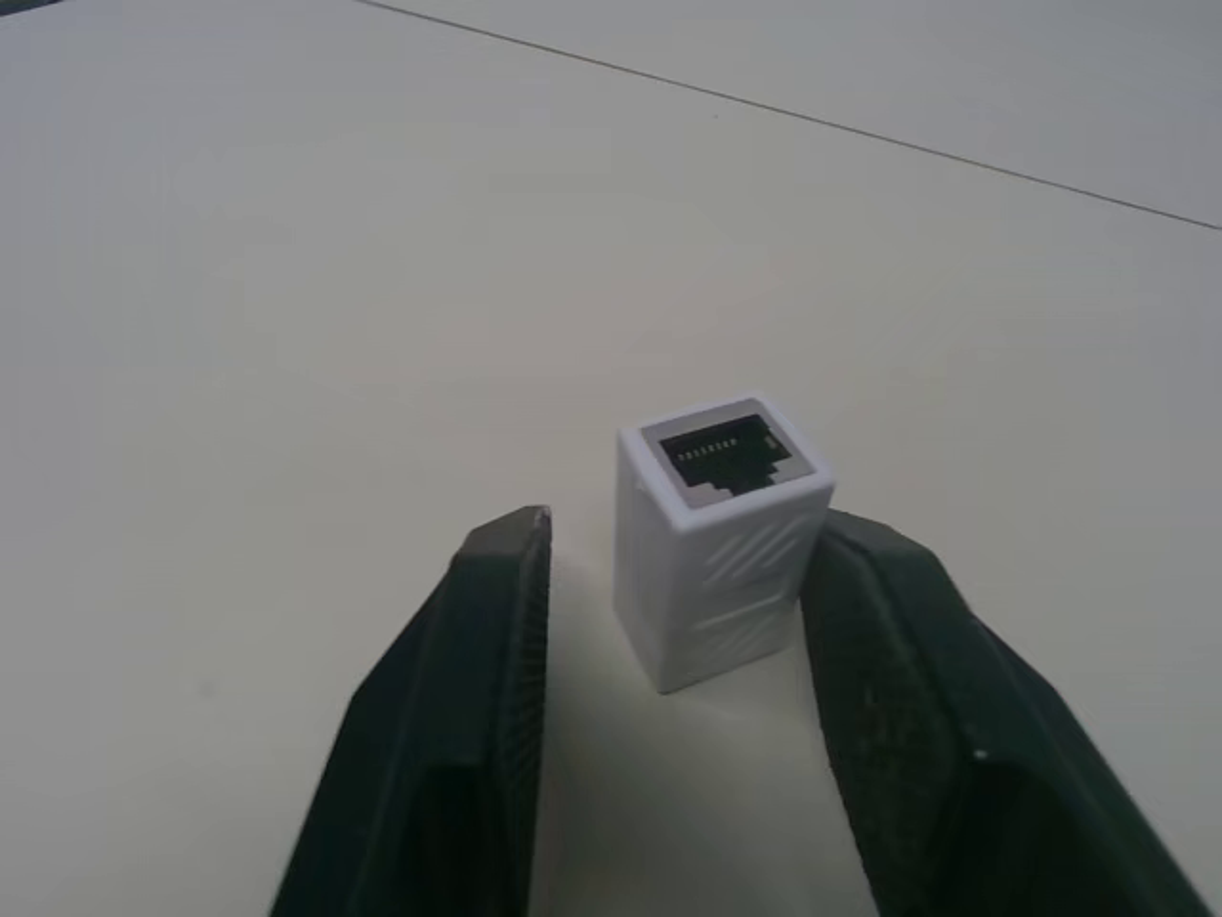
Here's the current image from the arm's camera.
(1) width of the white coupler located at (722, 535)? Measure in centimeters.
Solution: 2.4 centimetres
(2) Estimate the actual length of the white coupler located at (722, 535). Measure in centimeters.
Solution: 3.4 centimetres
